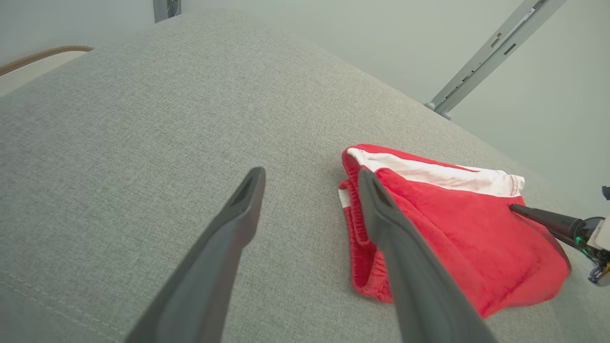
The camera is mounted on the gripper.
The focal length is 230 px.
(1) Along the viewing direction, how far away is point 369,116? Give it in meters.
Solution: Looks like 0.337 m.
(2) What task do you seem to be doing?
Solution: Handling or folding a garment
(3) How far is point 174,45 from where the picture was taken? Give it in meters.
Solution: It's about 0.299 m away.
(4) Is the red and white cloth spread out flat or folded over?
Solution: It is folded over on itself.
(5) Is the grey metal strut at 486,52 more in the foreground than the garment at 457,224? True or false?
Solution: False.
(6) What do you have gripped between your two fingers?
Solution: Nothing is gripped between my fingers.
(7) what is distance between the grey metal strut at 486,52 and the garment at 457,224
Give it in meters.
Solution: They're about 0.656 m apart.
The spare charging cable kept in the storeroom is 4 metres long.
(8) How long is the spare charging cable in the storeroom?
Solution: 4 metres
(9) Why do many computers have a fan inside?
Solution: The fan moves air to keep the parts from overheating.
